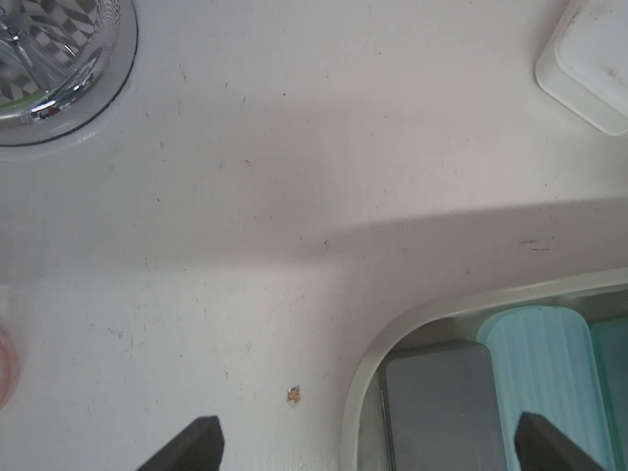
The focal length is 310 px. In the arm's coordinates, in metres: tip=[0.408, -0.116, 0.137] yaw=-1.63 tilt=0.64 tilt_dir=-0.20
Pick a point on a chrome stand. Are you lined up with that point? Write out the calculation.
Chrome stand: at (1, 43)
Going straight down, the gripper lands at: (323, 348)
Offset right in the picture ~ -0.206 m
Offset up in the picture ~ 0.179 m
Picture right, in the arm's axes = (cos(yaw), sin(yaw)) = (cos(-1.63), sin(-1.63)) = (-0.059, -0.998)
Picture up, in the arm's axes = (-sin(yaw), cos(yaw)) = (0.998, -0.059)
Move = offset right * picture right + offset up * picture up = -0.206 * (-0.059, -0.998) + 0.179 * (0.998, -0.059) = (0.191, 0.195) m
Goal = tip + move = (0.408, -0.116) + (0.191, 0.195) = (0.599, 0.079) m
Length of the move = sqrt(0.191**2 + 0.195**2) = 0.273 m
Lined up (within 0.02 m)? 0.273 >= 0.02, so no
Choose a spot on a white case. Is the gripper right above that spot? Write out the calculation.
White case: at (606, 34)
Going straight down, the gripper lands at: (323, 348)
Offset right in the picture ~ 0.207 m
Offset up in the picture ~ 0.214 m
Picture right, in the arm's axes = (cos(yaw), sin(yaw)) = (cos(-1.63), sin(-1.63)) = (-0.059, -0.998)
Picture up, in the arm's axes = (-sin(yaw), cos(yaw)) = (0.998, -0.059)
Move = offset right * picture right + offset up * picture up = 0.207 * (-0.059, -0.998) + 0.214 * (0.998, -0.059) = (0.201, -0.219) m
Goal = tip + move = (0.408, -0.116) + (0.201, -0.219) = (0.609, -0.335) m
Length of the move = sqrt(0.201**2 + (-0.219)**2) = 0.297 m
Lined up (within 0.02 m)? 0.297 >= 0.02, so no
